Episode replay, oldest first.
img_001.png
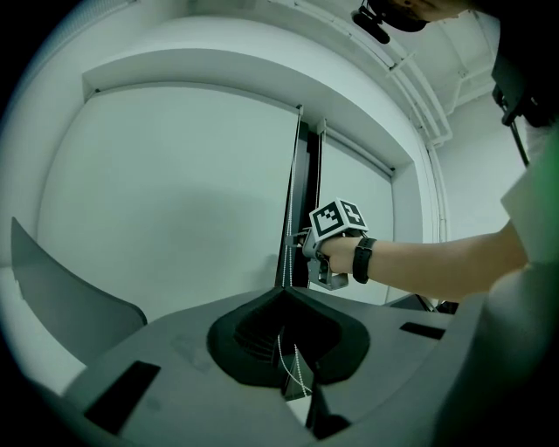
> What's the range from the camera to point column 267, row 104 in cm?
45.3 cm
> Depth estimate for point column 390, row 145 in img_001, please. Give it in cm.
60.2 cm
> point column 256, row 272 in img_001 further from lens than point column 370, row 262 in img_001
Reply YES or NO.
YES
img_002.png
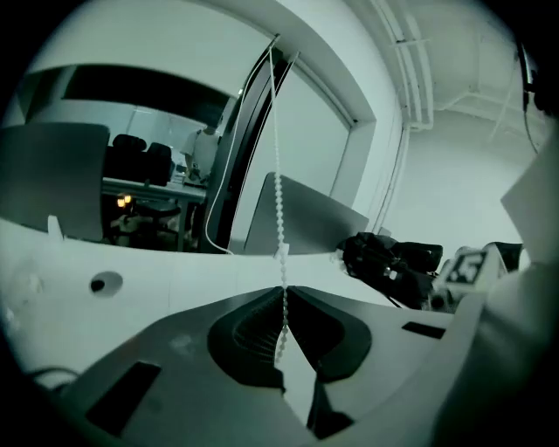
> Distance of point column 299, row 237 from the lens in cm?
44.9 cm
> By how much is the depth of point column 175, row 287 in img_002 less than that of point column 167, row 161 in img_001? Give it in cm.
12.5 cm
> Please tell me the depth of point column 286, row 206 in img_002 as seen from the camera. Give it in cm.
36.8 cm
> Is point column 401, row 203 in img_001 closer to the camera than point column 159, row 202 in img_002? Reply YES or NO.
YES
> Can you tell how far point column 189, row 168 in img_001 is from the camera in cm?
33.7 cm
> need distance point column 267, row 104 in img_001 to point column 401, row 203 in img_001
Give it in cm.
101.7 cm
